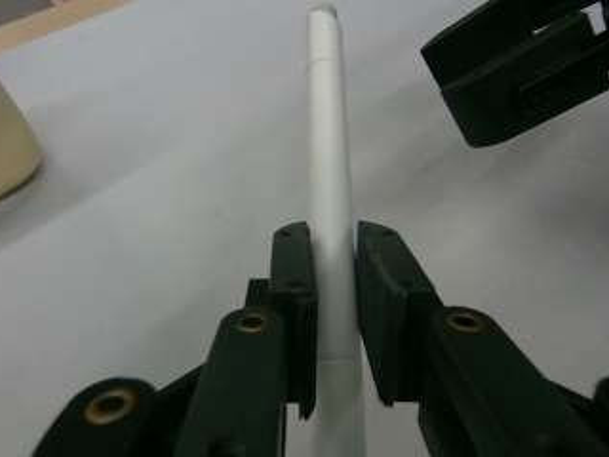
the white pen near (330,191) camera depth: 10 cm.
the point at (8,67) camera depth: 29 cm.
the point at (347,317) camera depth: 9 cm.
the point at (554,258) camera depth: 18 cm.
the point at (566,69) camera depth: 11 cm.
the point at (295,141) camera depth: 23 cm.
